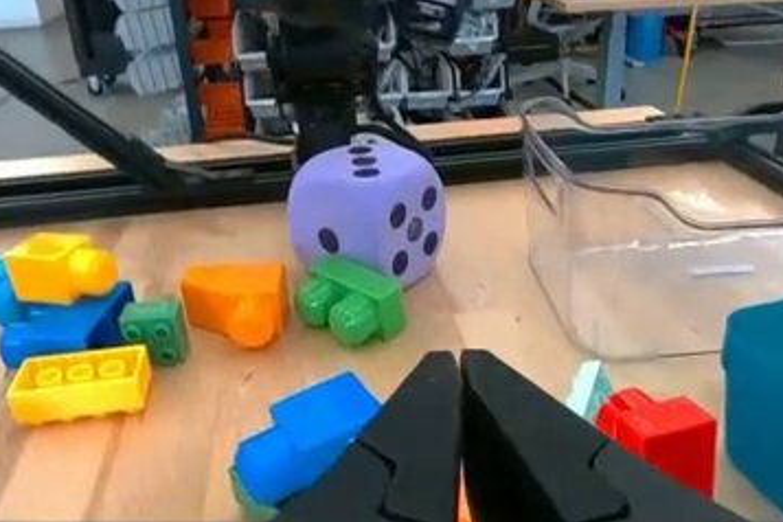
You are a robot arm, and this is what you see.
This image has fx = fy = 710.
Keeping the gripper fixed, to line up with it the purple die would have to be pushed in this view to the right.
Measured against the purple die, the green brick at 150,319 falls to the left in the image.
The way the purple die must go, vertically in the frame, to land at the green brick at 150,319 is down.
